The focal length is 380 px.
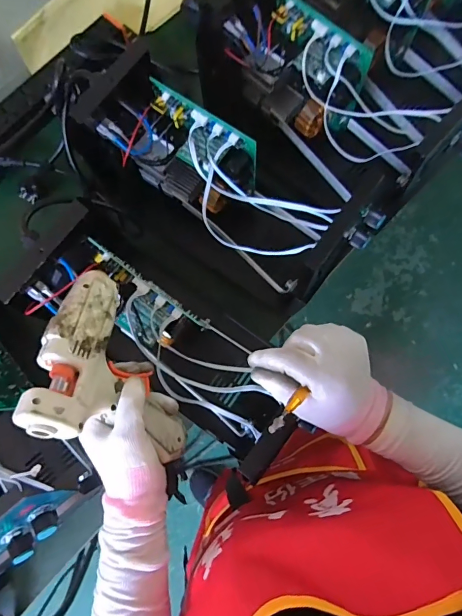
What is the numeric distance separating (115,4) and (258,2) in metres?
0.327

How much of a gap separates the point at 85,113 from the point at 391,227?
1238 millimetres

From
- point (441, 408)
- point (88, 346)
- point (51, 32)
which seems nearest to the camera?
point (88, 346)

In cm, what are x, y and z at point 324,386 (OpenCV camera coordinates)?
(7.6, 6.3, 31.1)

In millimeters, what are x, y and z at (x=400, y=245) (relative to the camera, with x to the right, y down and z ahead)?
(627, -232, 1416)

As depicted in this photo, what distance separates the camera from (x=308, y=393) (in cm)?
31.9

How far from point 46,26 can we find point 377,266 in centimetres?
120.7

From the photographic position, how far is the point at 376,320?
1398mm

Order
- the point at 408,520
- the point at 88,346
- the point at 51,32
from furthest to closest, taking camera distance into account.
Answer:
the point at 51,32 → the point at 88,346 → the point at 408,520

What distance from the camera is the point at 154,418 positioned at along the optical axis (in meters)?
0.376

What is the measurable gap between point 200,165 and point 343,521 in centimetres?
39.1

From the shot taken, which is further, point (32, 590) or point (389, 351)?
point (389, 351)

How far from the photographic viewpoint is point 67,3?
62.8cm

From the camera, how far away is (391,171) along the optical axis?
0.587 m

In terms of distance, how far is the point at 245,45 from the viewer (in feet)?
1.598

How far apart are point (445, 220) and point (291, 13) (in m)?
1.150

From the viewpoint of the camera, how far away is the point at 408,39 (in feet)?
1.901

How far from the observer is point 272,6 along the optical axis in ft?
1.622

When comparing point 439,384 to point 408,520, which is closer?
point 408,520

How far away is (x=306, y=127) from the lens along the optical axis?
22.63 inches

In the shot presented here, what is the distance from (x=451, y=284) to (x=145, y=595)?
1.428 meters

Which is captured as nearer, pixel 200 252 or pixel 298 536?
pixel 298 536

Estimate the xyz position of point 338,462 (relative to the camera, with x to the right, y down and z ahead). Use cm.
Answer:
(13.8, 19.9, 49.1)
